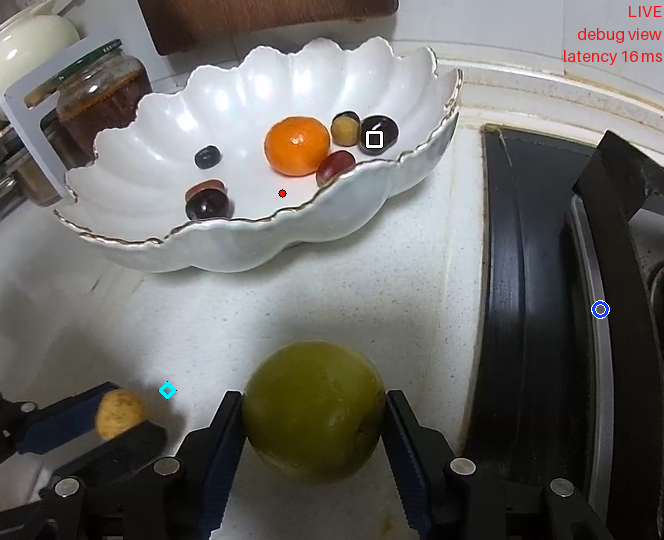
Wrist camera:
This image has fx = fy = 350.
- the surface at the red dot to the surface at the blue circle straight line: 19.9 centimeters
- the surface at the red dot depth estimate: 23.1 centimeters
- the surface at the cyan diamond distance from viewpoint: 15.7 centimeters
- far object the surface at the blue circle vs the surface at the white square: the surface at the white square
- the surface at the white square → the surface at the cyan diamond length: 20.1 centimeters
